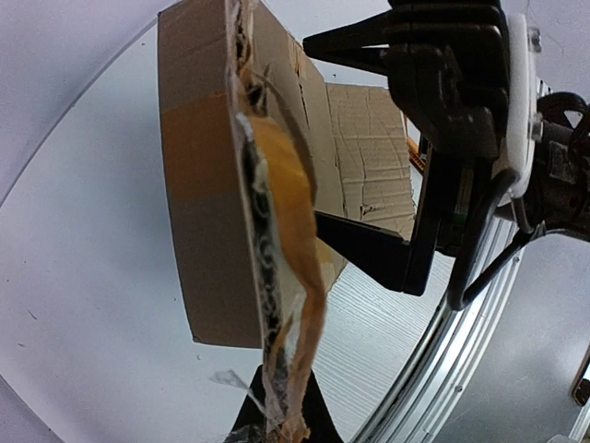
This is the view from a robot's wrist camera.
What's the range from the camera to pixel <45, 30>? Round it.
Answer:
13 inches
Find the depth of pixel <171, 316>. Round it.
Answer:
16 inches
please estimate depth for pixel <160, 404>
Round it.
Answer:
15 inches
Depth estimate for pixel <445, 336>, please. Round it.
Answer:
17 inches
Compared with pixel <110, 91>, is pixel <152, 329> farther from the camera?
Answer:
no
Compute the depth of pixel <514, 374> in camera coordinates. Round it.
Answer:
16 inches
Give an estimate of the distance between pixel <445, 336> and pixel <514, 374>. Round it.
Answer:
7 inches
